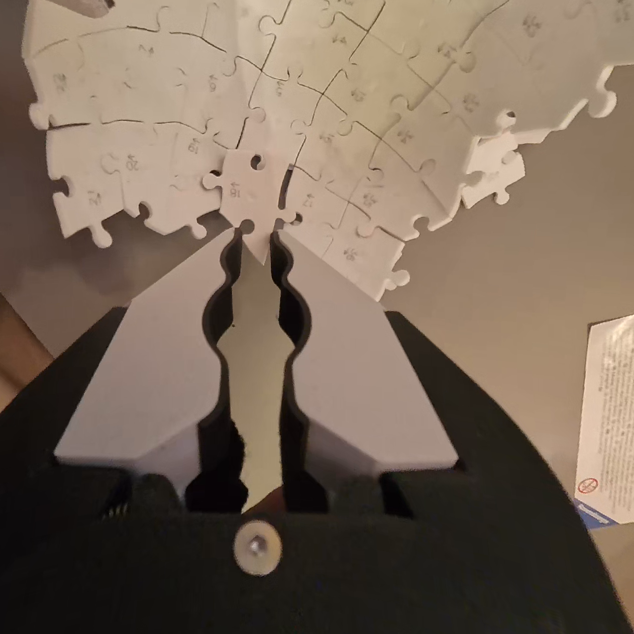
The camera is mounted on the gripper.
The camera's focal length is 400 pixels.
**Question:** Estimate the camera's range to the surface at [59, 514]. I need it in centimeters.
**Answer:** Roughly 5cm

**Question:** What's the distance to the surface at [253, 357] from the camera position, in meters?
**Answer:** Roughly 0.19m

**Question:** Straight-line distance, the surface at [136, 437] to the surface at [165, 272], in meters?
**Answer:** Roughly 0.11m

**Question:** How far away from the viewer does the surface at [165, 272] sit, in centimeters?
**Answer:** Roughly 16cm

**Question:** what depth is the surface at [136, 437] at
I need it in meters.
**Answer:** Roughly 0.07m

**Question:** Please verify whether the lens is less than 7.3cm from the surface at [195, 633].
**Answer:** Yes

